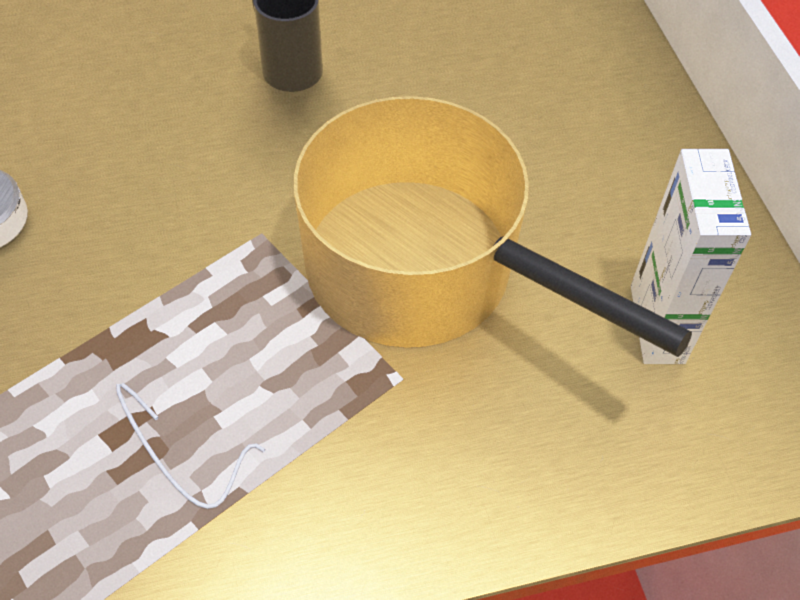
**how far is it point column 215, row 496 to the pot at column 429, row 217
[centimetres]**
about 33.9 cm

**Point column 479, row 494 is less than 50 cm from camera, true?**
nope

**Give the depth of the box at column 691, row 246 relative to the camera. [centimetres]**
about 73.7 cm

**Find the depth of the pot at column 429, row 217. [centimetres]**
about 95.2 cm

